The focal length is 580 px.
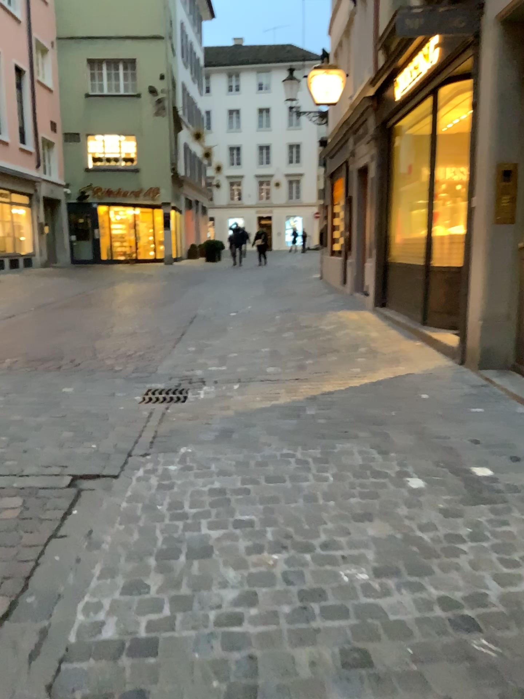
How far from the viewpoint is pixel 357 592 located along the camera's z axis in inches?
78.8

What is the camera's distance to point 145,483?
9.58 feet

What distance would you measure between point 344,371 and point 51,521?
9.56 feet

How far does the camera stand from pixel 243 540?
236cm

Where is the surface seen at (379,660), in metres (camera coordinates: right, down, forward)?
(0.34, 0.92, 1.68)

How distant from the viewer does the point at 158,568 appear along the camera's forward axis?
2.18 meters

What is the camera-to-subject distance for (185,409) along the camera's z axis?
4.08 meters

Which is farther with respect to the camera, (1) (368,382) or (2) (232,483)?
(1) (368,382)

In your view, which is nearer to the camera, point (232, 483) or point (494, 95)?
point (232, 483)

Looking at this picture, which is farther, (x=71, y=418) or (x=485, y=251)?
(x=485, y=251)

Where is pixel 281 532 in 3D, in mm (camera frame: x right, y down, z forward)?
(85, 796, 2420)

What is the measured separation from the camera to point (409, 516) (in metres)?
2.52

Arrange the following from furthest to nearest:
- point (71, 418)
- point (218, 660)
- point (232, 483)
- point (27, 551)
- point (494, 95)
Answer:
point (494, 95)
point (71, 418)
point (232, 483)
point (27, 551)
point (218, 660)

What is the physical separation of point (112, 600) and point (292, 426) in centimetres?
187

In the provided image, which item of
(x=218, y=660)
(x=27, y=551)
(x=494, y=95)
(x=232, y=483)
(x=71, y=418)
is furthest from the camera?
(x=494, y=95)

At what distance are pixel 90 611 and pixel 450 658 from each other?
1153 millimetres

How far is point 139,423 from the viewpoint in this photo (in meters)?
3.81

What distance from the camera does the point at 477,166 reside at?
4.67 meters

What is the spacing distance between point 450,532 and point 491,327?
274 centimetres

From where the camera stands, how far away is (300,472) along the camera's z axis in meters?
3.00

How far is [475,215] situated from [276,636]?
3930 mm

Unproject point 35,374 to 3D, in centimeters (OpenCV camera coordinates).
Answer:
(-193, 28, 496)

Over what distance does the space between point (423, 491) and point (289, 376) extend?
216 centimetres
